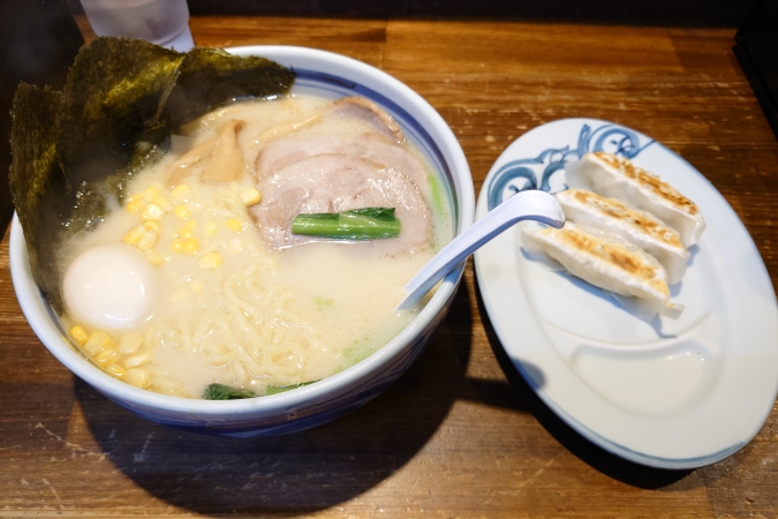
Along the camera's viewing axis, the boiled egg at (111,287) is 11.9 inches out.
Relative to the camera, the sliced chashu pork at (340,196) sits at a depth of 13.3 inches.
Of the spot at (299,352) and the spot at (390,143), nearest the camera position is the spot at (299,352).
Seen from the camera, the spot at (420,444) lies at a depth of 12.4 inches.
